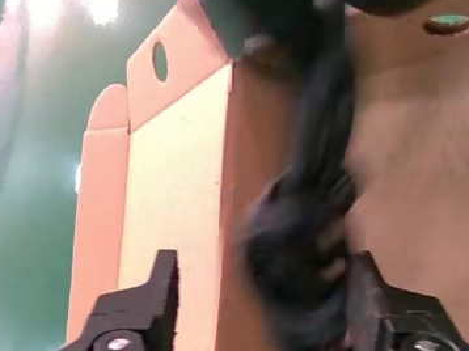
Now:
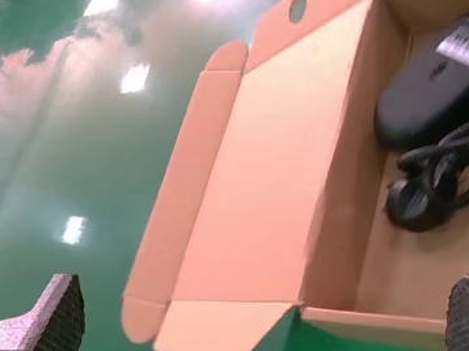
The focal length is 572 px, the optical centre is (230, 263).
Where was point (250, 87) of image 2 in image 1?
[136, 160]
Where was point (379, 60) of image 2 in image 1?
[261, 148]
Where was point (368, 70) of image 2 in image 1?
[248, 169]
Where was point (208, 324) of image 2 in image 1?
out of view
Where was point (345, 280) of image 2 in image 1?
out of view
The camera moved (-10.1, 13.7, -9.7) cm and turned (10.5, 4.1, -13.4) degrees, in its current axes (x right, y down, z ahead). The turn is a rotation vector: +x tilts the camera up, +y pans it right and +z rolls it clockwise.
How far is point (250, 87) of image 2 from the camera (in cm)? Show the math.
Match in image 1: (136, 160)
Lens distortion: small
With the camera's turn undone = (136, 160) rotated by (-10.5, -4.1, 13.4) degrees = (110, 241)
Shift in y = 241 − 87 = 154 px
Pixels from centre = 241 − 263 = -22 px
Depth = (focal length × move down − pixels from centre × move ahead) / shift = (572 × 13.7 − (-22) × (-9.7)) / 154 = (7836.4 − 213.4) / 154 = 7623 / 154 = 49.5 cm
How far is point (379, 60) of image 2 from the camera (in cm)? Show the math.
Match in image 1: (261, 148)
Lens distortion: small
With the camera's turn undone = (261, 148) rotated by (-10.5, -4.1, 13.4) degrees = (233, 259)
Shift in y = 259 − 60 = 199 px
Pixels from centre = 259 − 263 = -4 px
Depth = (focal length × move down − pixels from centre × move ahead) / shift = (572 × 13.7 − (-4) × (-9.7)) / 199 = (7836.4 − 38.8) / 199 = 7797.6 / 199 = 39.2 cm
